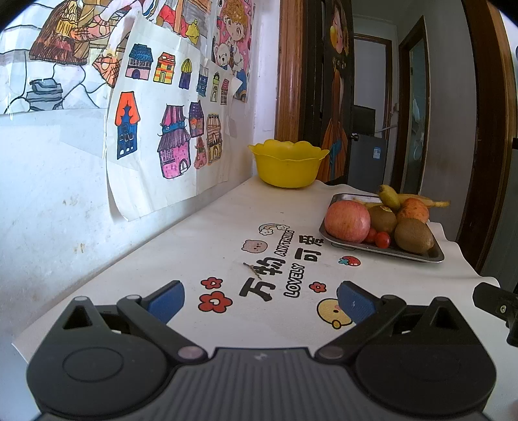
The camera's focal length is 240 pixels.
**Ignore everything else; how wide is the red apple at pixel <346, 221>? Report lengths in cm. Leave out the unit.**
6.8

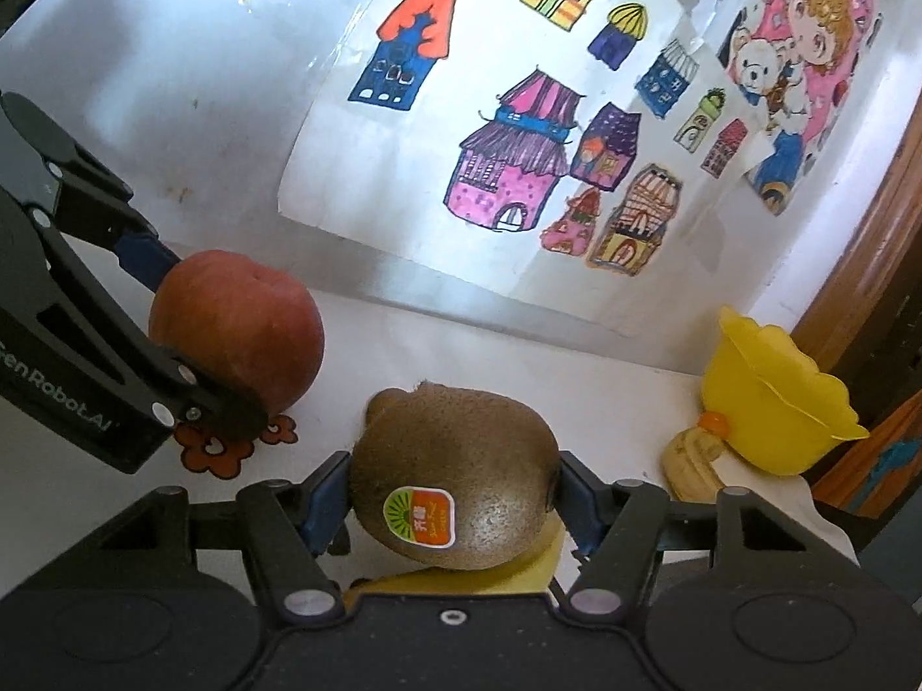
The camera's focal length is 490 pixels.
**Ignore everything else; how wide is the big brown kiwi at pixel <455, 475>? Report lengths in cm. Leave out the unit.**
5.5

